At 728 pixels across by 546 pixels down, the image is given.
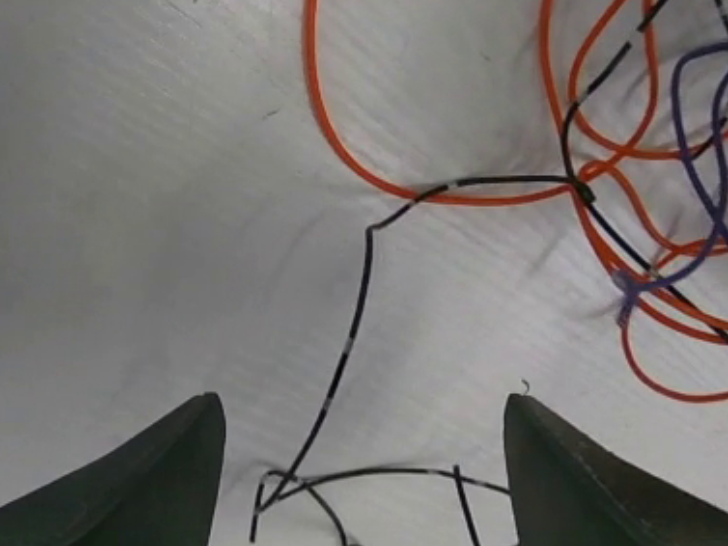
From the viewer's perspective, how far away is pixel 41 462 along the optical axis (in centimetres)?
17.8

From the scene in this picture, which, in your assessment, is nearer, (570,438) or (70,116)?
(570,438)

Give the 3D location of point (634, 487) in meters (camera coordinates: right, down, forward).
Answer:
(0.034, 0.027, 0.095)

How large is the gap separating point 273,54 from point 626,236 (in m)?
0.100

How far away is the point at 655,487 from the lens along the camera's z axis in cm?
9.5

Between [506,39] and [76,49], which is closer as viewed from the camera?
[76,49]

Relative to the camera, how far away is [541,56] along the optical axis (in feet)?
0.559

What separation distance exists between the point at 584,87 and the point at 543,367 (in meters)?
0.074

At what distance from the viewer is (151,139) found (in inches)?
6.15

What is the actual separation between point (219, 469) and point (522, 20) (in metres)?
0.114

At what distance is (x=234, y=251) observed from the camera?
17.0cm

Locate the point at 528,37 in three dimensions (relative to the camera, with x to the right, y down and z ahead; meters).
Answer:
(0.035, -0.051, 0.168)

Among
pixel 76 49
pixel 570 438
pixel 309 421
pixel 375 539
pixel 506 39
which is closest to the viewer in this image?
pixel 570 438

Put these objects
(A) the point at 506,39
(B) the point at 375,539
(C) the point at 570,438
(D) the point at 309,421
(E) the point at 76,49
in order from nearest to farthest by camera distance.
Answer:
(C) the point at 570,438
(E) the point at 76,49
(A) the point at 506,39
(D) the point at 309,421
(B) the point at 375,539

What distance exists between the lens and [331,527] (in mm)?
210

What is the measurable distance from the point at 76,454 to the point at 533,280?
0.120 metres

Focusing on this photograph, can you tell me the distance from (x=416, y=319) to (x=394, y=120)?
0.164 feet

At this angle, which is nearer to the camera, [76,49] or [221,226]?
[76,49]

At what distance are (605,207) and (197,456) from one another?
0.384 feet

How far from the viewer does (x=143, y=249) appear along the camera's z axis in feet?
0.539

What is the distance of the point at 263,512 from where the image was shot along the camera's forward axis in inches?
7.93

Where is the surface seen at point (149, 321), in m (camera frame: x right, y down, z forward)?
(-0.049, 0.011, 0.171)

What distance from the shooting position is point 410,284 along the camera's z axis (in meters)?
0.185
